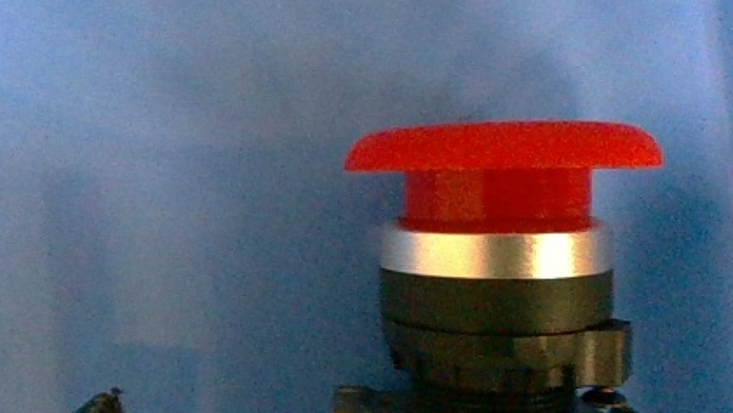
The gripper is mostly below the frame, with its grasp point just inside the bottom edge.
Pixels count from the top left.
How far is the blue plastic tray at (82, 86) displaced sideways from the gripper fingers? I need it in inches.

left by 1.7 inches

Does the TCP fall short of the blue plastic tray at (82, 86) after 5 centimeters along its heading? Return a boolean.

false

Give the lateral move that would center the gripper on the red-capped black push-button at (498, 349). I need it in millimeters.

right by 15 millimeters

